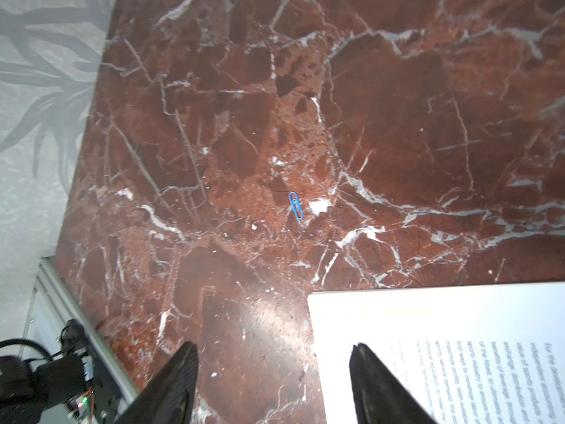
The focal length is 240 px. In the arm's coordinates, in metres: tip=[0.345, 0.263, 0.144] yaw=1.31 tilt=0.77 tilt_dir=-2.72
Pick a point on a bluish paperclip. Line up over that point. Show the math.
Bluish paperclip: pixel (295, 204)
Going straight down, the gripper lands at: (354, 293)
Offset right in the picture ≈ -0.056 m
Offset up in the picture ≈ 0.077 m
Picture right, in the arm's axes = (cos(yaw), sin(yaw)) = (cos(1.31), sin(1.31)) = (0.258, 0.966)
Picture up, in the arm's axes = (-sin(yaw), cos(yaw)) = (-0.966, 0.258)
Move = offset right × picture right + offset up × picture up = -0.056 × (0.258, 0.966) + 0.077 × (-0.966, 0.258) = (-0.089, -0.034) m
Target = tip + move = (0.345, 0.263) + (-0.089, -0.034) = (0.256, 0.229) m
Distance to move = √((-0.089)² + (-0.034)²) = 0.095 m
Lined up already (within 0.02 m)? 0.095 ≥ 0.02, so no
